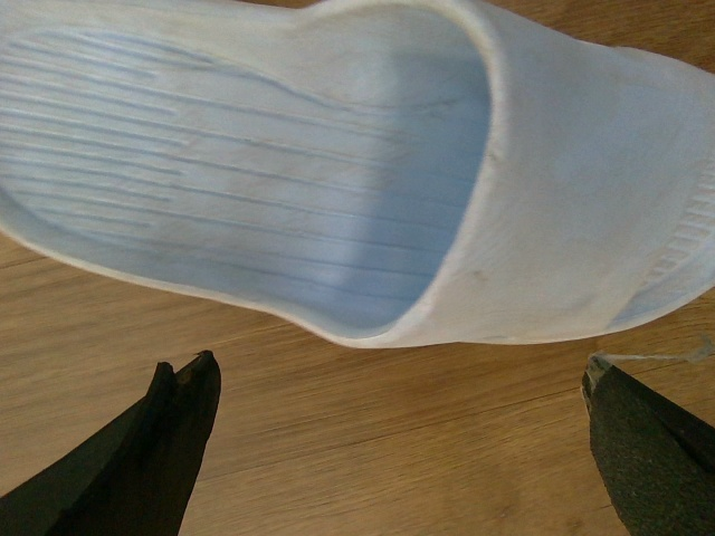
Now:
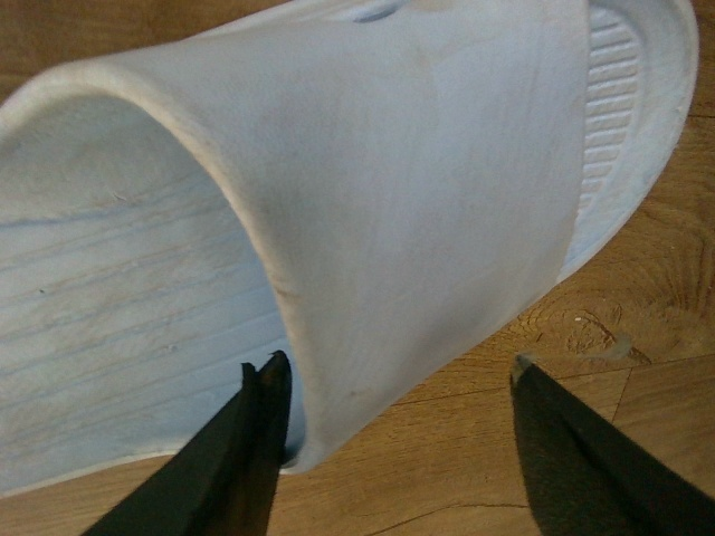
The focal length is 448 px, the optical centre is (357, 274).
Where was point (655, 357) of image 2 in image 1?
out of view
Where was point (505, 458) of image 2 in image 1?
out of view
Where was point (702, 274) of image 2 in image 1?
out of view
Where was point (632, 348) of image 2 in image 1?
out of view
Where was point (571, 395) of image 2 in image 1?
on the gripper
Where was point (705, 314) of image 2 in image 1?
out of view
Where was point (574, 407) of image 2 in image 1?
on the gripper
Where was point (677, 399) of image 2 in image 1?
out of view
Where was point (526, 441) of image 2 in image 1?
on the gripper
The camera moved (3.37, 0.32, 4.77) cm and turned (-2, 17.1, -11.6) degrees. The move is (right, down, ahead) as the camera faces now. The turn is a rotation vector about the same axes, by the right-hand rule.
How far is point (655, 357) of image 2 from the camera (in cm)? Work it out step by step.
In image 1: out of view, so can't triangulate
Depth ~ 22.8 cm
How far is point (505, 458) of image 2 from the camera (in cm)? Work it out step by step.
In image 1: out of view, so can't triangulate
Depth ~ 22.3 cm
